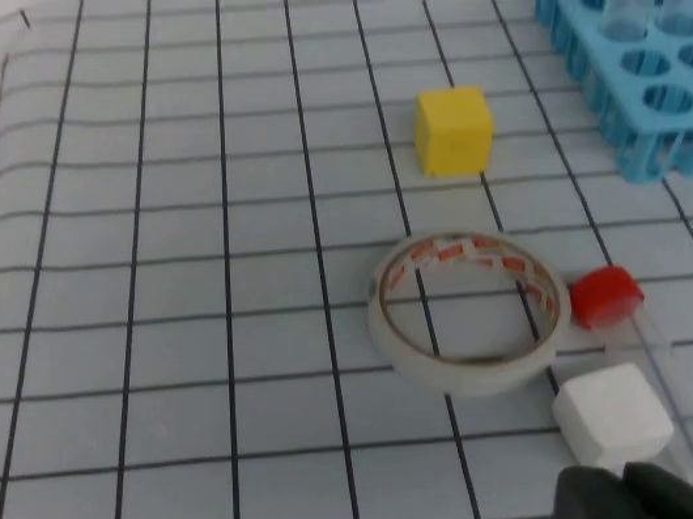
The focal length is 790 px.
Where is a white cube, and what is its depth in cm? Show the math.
Position in the image: (612, 409)
Edge pixels: (564, 441), (658, 397)
Size in pixels = sqrt((658 - 564)^2 + (441 - 397)^2) = 104 px
Physical size ≈ 4.2 cm
Depth = focal length * physical size / size in pixels = 790 * 4.2 / 104 = 31.9 cm
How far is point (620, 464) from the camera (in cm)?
33.5
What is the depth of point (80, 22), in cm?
58.7
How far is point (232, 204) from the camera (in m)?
0.46
